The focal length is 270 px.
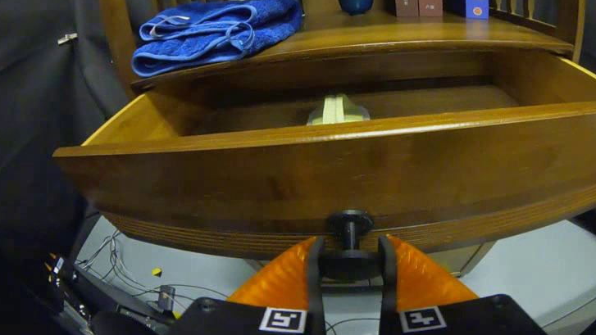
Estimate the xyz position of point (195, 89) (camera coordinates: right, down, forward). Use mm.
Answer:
(-166, -131, 385)

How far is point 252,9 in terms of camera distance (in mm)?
223

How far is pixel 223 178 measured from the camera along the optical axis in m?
0.151

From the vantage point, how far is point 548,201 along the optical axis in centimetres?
12.7

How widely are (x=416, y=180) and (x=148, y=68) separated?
0.312m

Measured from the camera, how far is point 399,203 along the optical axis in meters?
0.143

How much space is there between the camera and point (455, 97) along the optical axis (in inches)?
11.82

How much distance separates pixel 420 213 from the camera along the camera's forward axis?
14.7 cm

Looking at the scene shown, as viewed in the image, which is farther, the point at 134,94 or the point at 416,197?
the point at 134,94

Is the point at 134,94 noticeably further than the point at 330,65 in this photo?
No

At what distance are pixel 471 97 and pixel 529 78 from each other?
0.294 ft

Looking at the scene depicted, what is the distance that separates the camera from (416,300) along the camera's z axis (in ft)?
0.263

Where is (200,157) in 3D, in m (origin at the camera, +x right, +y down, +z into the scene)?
(-0.055, -0.005, 0.144)

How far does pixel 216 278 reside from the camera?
0.571 meters

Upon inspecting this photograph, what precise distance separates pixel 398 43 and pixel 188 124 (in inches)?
12.32

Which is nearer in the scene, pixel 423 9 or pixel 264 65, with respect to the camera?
pixel 264 65

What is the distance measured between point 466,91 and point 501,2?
0.212 metres

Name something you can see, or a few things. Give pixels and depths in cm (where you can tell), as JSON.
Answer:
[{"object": "countertop", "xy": [389, 31], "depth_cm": 24.4}, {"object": "grey floor", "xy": [151, 273]}, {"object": "folded blue towel", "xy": [216, 33], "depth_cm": 23.1}, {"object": "wooden drawer", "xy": [357, 170], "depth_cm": 13.2}]
